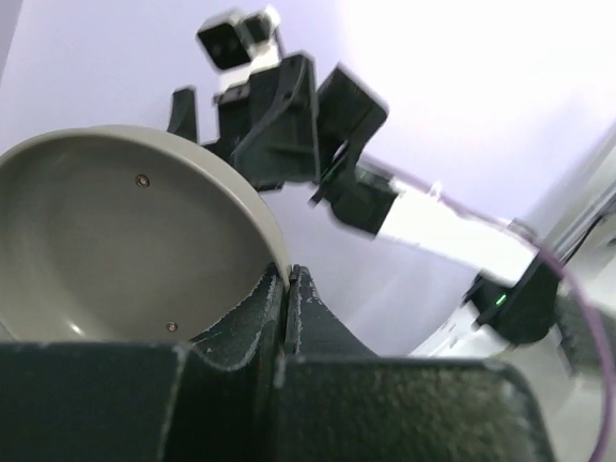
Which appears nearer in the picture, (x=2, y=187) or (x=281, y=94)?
(x=2, y=187)

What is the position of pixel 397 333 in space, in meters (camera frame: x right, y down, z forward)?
(0.193, 0.221, 0.910)

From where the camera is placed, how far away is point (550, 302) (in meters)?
0.476

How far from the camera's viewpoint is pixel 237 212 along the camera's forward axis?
140 mm

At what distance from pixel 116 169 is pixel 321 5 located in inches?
22.85

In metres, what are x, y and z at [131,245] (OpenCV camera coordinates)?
(-0.066, 0.005, 0.155)

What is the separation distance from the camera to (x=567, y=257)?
0.703 meters

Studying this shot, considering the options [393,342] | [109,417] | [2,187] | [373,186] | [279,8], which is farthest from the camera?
[393,342]

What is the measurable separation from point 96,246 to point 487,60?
2.183 ft

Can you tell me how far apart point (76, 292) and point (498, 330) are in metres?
0.465

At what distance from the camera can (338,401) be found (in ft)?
0.103

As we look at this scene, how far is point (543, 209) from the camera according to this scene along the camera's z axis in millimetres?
762

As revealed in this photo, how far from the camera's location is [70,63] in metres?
0.676

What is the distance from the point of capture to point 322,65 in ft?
2.116

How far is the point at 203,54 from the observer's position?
673mm

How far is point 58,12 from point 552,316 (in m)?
0.824

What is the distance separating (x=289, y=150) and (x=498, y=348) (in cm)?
37.6

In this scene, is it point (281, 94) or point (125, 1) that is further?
point (125, 1)

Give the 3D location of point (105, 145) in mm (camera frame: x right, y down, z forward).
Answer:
(-65, -27, 132)

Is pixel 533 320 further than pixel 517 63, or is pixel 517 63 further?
pixel 517 63

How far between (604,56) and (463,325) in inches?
19.03

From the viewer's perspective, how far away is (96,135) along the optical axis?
0.121 m

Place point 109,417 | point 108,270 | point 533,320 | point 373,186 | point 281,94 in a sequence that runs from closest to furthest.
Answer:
point 109,417, point 108,270, point 281,94, point 373,186, point 533,320
